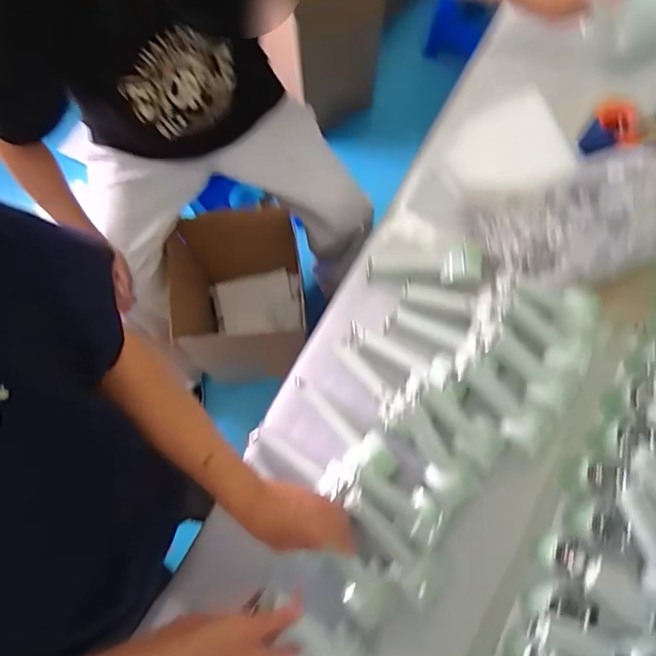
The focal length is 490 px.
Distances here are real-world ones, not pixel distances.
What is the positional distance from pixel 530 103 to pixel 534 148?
0.222ft

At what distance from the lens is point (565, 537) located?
649mm

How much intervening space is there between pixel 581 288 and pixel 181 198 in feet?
2.499

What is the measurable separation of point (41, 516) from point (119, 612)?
0.197m

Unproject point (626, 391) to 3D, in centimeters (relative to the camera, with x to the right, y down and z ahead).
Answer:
(42.4, 9.2, 69.2)

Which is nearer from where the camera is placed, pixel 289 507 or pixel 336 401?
pixel 289 507

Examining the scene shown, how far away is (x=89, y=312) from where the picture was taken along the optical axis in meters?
0.406

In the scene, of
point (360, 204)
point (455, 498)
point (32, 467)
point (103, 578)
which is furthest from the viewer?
point (360, 204)

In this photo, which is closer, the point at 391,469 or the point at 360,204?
the point at 391,469

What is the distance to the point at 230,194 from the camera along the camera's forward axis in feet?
3.778

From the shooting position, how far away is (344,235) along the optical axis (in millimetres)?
1105

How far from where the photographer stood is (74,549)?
0.399 m

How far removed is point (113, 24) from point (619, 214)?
2.531 feet

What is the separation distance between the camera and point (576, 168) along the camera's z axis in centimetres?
76.7

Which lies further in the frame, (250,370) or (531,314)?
(250,370)

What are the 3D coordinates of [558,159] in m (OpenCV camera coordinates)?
(0.358, -0.259, 0.781)

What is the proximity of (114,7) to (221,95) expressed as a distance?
239 mm

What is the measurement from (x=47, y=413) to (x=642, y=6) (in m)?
1.090

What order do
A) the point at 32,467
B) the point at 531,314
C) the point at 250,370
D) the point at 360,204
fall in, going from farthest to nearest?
the point at 250,370 > the point at 360,204 > the point at 531,314 > the point at 32,467

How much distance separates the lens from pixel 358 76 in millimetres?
1396

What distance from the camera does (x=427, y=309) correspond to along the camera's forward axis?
756 mm

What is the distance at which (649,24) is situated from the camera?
2.935 ft

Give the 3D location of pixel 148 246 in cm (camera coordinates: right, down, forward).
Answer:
(-36.2, -16.2, 101.8)
